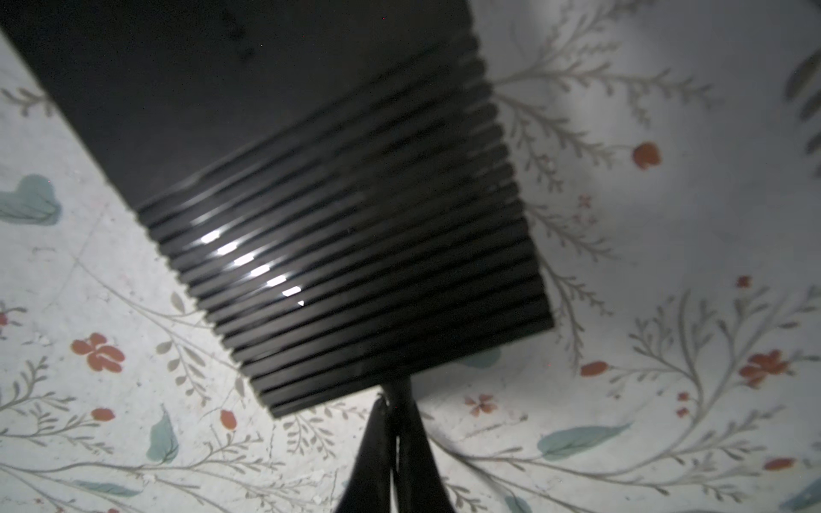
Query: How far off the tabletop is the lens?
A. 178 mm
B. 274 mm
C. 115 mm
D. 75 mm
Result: D
